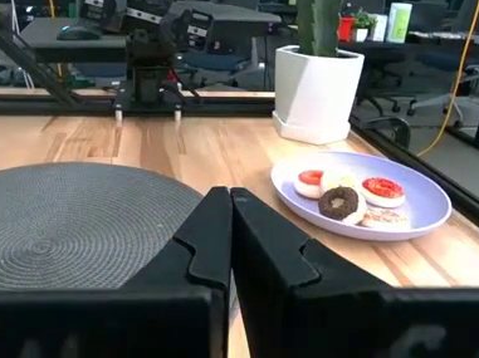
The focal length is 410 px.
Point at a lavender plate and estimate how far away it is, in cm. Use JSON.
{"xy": [426, 207], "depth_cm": 45.3}
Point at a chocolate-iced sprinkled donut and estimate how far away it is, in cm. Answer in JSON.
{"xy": [340, 200], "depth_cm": 42.5}
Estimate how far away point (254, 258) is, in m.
0.076
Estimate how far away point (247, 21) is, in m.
1.240
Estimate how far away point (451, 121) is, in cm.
350.3
